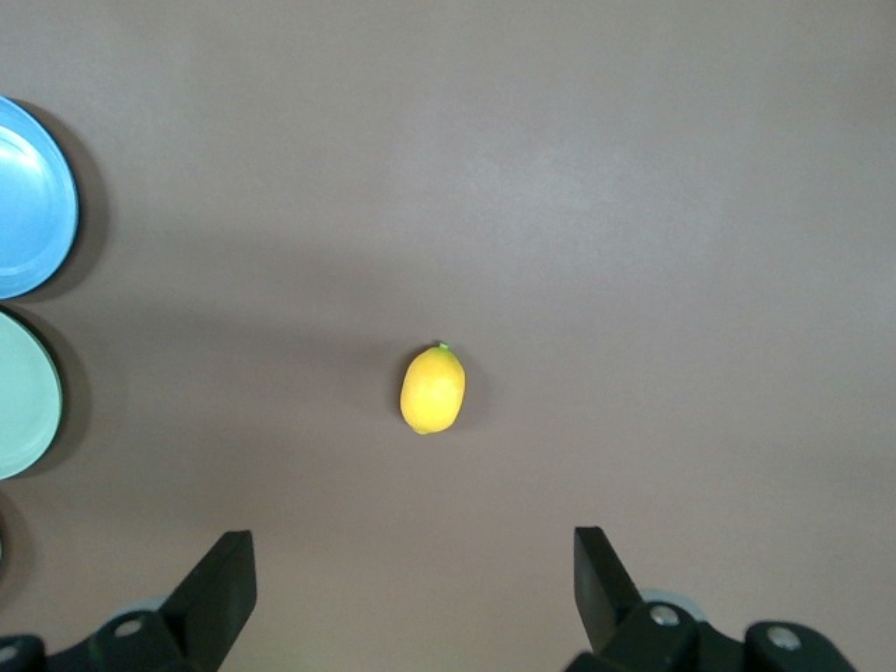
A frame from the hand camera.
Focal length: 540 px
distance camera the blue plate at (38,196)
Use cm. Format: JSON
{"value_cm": 51.7}
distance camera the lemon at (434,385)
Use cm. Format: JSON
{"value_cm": 51.8}
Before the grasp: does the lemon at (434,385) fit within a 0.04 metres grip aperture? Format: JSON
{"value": false}
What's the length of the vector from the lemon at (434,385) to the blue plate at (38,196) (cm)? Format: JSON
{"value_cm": 42.3}
